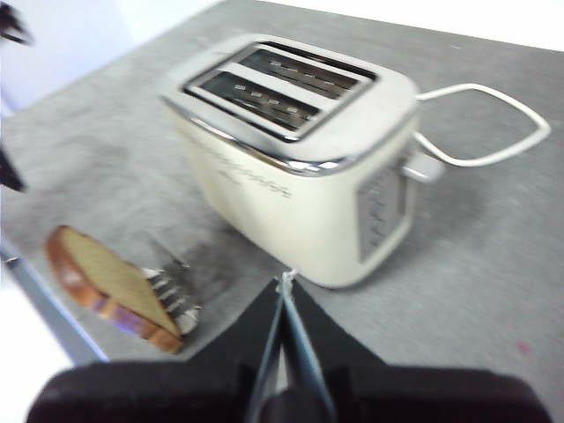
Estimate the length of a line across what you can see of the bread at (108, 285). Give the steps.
Physical span ≈ 15.1 cm
Opposite edges: (46, 245), (179, 331)
Span in pixels = √((179 - 46)² + (331 - 245)²) = 158 px
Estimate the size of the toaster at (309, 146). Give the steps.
Physical span ≈ 28.9 cm
Opposite edges: (184, 63), (412, 215)
Span in pixels = √((412 - 184)² + (215 - 63)²) = 274 px
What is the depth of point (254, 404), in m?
0.076
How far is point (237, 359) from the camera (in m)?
0.080
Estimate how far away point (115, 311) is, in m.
0.320
